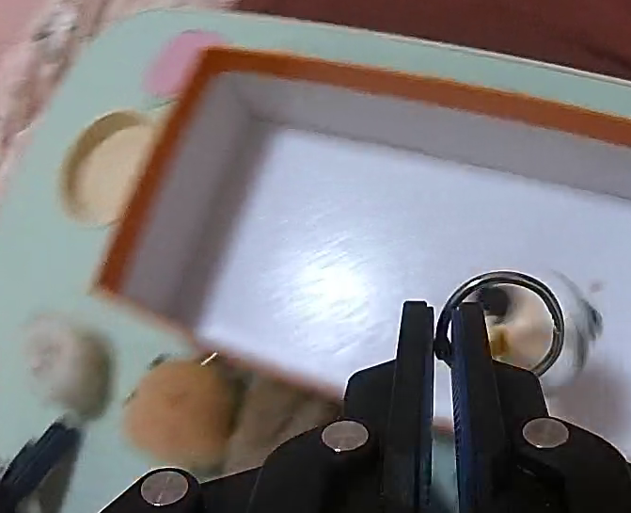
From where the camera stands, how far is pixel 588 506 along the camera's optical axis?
0.208 ft

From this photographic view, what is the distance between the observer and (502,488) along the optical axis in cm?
7.5

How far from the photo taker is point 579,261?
0.812ft

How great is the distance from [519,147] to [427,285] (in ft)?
0.256

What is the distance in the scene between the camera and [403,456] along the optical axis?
3.23 inches

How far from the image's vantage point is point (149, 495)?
75 millimetres

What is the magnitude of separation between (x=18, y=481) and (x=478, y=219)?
0.277 metres

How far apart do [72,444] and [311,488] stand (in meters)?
0.280

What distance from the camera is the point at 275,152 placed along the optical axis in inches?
12.83

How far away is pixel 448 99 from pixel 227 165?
0.447 ft

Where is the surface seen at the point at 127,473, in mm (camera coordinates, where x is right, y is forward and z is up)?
(-107, 291, -120)

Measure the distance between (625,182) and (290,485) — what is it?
22.7cm

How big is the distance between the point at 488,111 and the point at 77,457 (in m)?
0.289

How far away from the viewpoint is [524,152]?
0.829 feet

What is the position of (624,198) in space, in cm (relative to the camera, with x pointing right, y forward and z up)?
(14.6, 24.6, 2.5)

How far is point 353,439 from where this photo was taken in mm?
82

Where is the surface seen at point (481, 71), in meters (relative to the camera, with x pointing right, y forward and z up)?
(0.087, 0.287, 0.098)

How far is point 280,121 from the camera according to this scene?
325 mm
